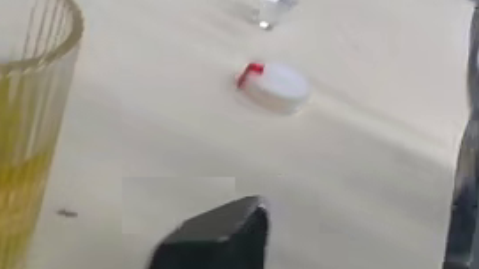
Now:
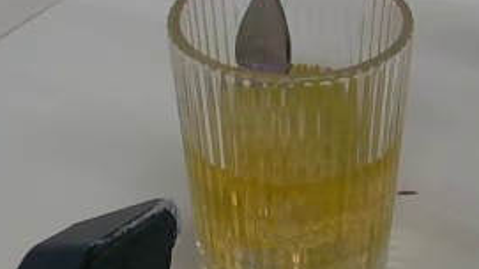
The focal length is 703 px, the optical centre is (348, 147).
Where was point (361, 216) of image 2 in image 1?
out of view
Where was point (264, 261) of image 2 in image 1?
out of view
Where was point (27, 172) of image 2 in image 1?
out of view
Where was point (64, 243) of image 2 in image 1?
on the gripper
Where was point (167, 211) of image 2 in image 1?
on the gripper
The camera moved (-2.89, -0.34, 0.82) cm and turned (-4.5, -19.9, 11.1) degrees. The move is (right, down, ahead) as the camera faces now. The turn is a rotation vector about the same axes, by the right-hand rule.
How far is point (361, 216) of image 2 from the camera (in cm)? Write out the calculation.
Same point in image 1: out of view, so can't triangulate
Depth ≈ 21.2 cm
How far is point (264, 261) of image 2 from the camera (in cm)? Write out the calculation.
Same point in image 1: out of view, so can't triangulate
Depth ≈ 21.3 cm
